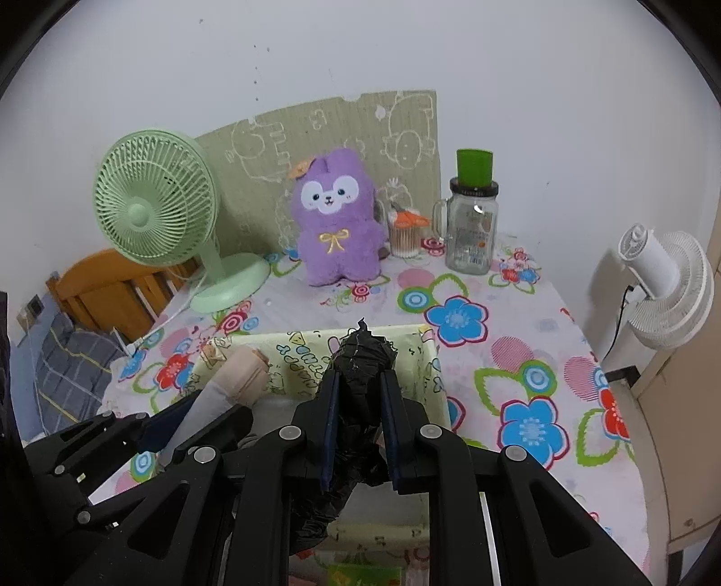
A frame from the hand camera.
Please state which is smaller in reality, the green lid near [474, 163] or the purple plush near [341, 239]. the green lid
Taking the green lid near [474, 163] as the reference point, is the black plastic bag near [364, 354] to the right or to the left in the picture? left
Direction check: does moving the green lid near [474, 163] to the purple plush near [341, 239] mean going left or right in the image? left
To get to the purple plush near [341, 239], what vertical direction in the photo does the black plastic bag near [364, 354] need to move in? up
